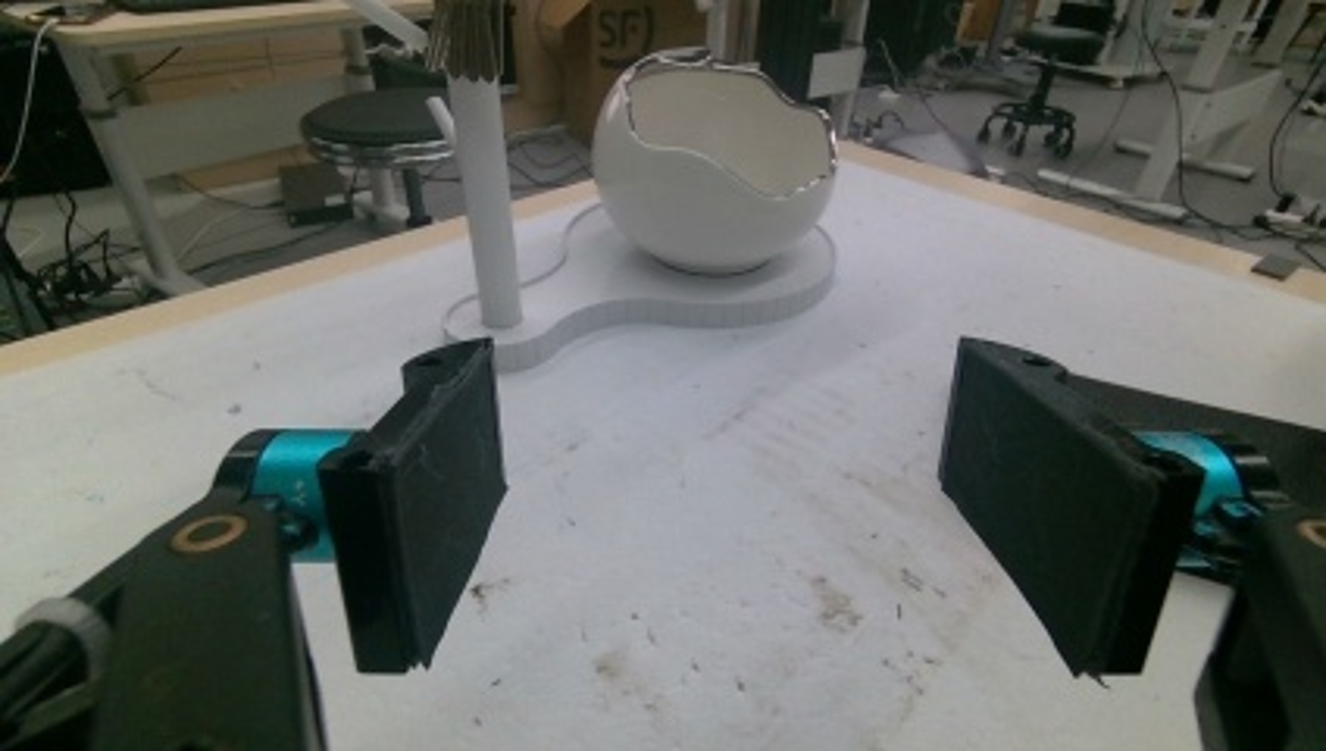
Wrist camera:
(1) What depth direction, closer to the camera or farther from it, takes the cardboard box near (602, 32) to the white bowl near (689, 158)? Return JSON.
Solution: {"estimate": "closer"}
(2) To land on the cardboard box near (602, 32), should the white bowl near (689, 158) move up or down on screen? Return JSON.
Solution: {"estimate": "up"}
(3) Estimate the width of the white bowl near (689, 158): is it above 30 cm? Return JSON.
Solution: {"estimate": false}
